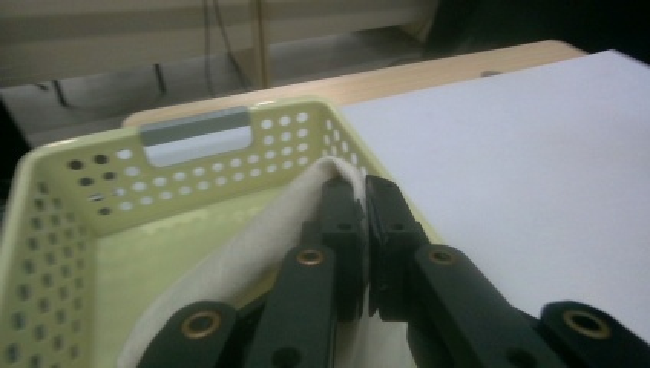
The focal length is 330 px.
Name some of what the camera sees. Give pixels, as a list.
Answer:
- cloth [307,200]

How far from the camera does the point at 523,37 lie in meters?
1.25

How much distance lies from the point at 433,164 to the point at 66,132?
145.7 centimetres

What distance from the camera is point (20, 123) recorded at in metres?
1.29

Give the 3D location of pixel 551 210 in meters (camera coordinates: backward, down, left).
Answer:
(-0.316, 0.025, -0.216)

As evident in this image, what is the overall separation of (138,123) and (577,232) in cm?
47.7

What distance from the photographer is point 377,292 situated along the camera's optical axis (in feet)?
0.26

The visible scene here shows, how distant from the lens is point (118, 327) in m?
0.22

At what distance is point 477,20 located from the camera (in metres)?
1.40

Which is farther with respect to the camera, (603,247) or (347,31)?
(347,31)

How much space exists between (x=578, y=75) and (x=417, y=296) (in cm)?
61.1

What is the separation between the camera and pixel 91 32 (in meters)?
1.09

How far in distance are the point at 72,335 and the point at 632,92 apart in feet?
2.30

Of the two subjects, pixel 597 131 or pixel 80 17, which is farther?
pixel 80 17

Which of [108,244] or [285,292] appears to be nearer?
[285,292]

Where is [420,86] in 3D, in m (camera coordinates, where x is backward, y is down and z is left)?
(-0.497, -0.146, -0.142)

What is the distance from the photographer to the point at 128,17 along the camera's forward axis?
110.9cm

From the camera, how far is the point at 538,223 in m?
0.30
